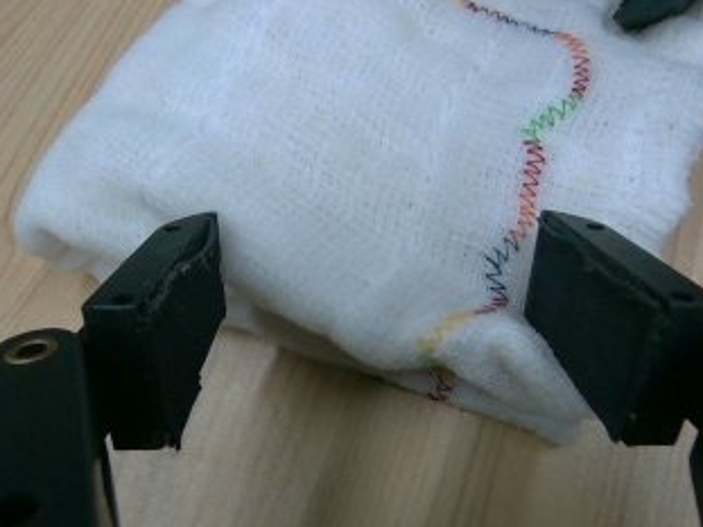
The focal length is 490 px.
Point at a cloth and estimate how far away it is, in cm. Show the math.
Location: (376, 118)
Opposite edges: (140, 39), (671, 225)
Apparent span = sqrt((671 - 140)^2 + (225 - 39)^2) = 563 px
Real span: about 12.6 cm
Distance from the camera = focal length * real span / apparent span = 490 * 12.6 / 563 = 11.0 cm
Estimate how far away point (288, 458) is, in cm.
10.9
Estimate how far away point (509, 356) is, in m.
0.085
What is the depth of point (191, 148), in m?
0.102
